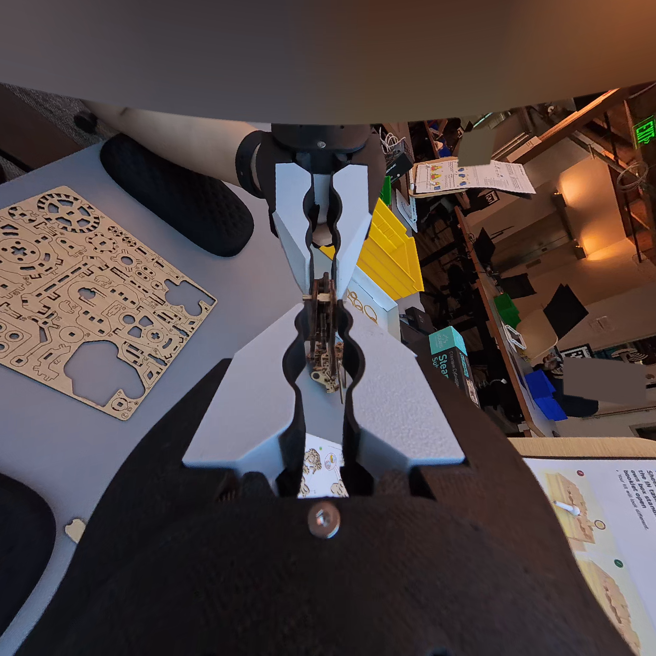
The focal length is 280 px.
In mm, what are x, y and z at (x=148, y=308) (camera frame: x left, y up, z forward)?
(186, 20, 286)

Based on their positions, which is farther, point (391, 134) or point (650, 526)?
point (391, 134)

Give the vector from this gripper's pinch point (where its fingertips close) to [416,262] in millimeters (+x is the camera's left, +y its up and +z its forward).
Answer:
(-224, 151, 539)

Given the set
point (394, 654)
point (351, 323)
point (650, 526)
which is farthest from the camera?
point (650, 526)

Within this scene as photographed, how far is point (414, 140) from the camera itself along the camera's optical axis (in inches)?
188.01

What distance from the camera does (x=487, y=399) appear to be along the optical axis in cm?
176.4

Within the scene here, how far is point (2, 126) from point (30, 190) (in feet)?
0.71

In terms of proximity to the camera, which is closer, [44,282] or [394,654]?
[394,654]

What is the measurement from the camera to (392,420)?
0.07m

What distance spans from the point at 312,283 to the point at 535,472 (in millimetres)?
404

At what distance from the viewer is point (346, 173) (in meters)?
0.19

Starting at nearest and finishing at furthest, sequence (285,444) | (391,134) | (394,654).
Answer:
(394,654) < (285,444) < (391,134)

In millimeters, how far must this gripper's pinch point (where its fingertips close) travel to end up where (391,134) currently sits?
1772

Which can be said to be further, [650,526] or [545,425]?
[545,425]

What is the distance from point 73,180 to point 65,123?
1.24m

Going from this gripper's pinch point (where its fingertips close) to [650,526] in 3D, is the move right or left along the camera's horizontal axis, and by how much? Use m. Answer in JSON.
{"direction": "right", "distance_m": 0.344}

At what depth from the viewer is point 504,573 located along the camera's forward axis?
0.143 feet

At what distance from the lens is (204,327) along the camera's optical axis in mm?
323

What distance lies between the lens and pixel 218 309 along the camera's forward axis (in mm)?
345

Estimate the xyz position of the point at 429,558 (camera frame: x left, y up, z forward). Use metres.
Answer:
(-0.017, -0.038, 0.045)

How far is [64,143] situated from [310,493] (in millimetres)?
589

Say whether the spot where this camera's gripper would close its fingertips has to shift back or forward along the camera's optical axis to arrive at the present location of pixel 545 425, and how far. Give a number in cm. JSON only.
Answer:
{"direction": "forward", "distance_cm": 146.5}

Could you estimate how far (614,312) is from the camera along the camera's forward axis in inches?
161.41

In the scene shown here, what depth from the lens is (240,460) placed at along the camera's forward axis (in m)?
0.06

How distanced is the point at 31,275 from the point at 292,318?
0.853 ft

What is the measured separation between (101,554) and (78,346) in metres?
0.25

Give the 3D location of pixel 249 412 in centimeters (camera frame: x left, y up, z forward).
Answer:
(2.1, -2.3, 7.5)
